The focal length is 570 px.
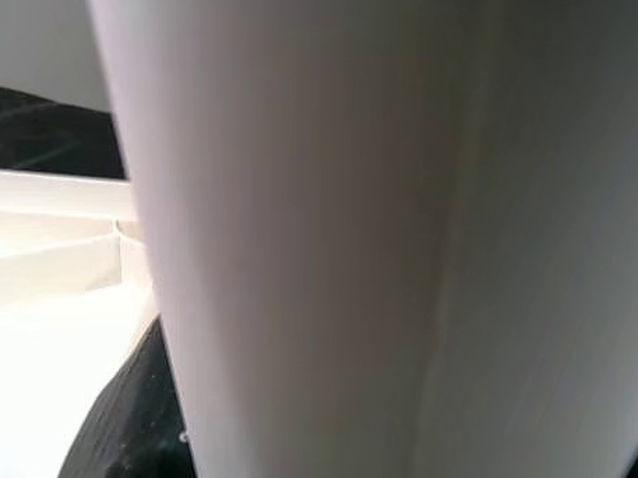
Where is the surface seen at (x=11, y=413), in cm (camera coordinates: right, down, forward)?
(-13.2, 7.5, 24.0)

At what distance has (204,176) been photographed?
0.154ft

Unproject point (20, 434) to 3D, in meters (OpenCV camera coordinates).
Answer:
(-0.123, 0.080, 0.231)

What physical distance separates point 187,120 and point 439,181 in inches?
0.81

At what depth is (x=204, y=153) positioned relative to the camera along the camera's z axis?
46mm

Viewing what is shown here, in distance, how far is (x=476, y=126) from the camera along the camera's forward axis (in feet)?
0.131

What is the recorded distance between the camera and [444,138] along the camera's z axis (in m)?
0.040

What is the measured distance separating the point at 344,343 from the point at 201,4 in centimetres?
3.0

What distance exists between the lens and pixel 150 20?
0.043 metres

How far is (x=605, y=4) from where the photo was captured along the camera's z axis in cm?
3.7

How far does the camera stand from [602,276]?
0.152 ft

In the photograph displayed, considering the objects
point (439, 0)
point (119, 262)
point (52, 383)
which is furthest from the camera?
point (119, 262)

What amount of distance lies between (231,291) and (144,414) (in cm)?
2.0

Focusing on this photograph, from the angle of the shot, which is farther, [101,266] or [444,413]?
[101,266]

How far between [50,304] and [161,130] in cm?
29.6

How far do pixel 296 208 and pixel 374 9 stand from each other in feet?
0.052

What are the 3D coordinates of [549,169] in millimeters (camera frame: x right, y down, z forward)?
(17, -5, 41)

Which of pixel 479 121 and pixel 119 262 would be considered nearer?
pixel 479 121

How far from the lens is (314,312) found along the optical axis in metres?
0.049

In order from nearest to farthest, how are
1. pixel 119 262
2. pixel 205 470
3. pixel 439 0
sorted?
pixel 439 0, pixel 205 470, pixel 119 262

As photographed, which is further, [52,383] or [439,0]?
[52,383]

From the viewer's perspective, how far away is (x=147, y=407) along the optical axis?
61 mm
